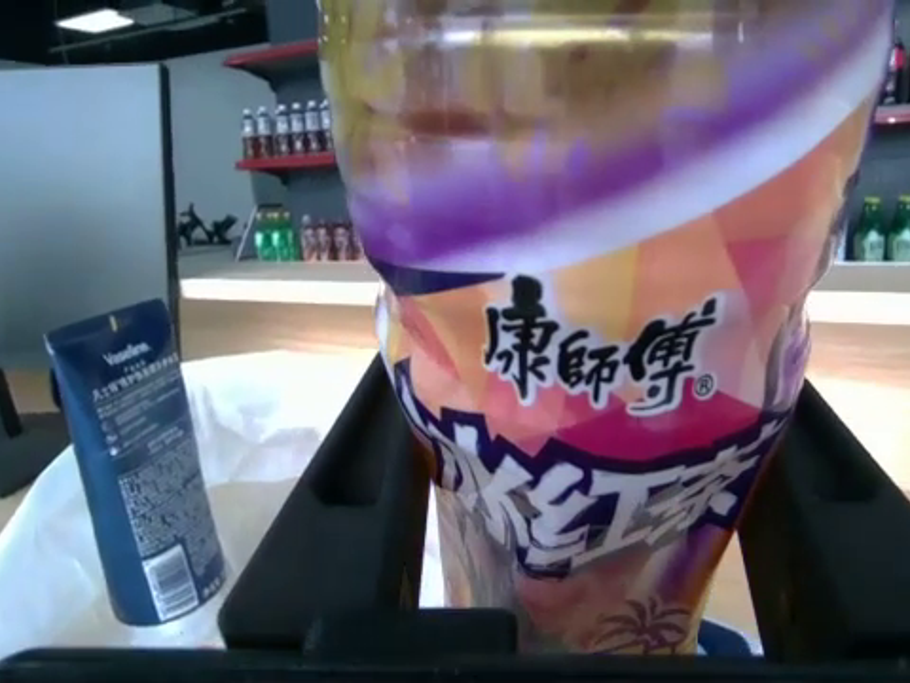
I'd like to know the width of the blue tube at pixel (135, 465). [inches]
2.5in
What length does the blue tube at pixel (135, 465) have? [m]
0.175m
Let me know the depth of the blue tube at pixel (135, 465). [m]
0.322m
